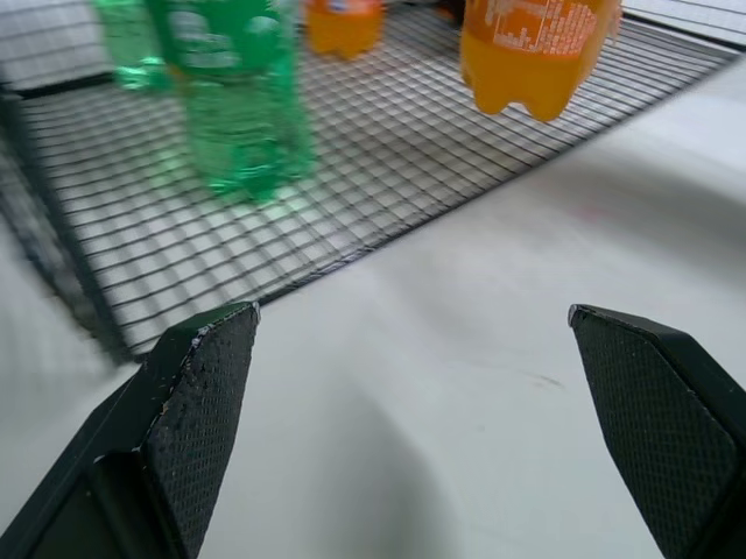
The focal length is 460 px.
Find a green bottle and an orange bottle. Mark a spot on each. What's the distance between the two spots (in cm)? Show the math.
Green bottle: at (229, 49), depth ~ 17.8 cm
Orange bottle: at (529, 51), depth ~ 18.4 cm
Difference across the image ~ 12.0 cm
Depth difference = 18.4 - 17.8 = 0.6 cm
Total distance = sqrt(difference across the image**2 + depth difference**2) = sqrt(12.0**2 + 0.6**2) = 12.0 cm
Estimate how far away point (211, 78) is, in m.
0.186
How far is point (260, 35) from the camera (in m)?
0.180
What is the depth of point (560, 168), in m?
0.252
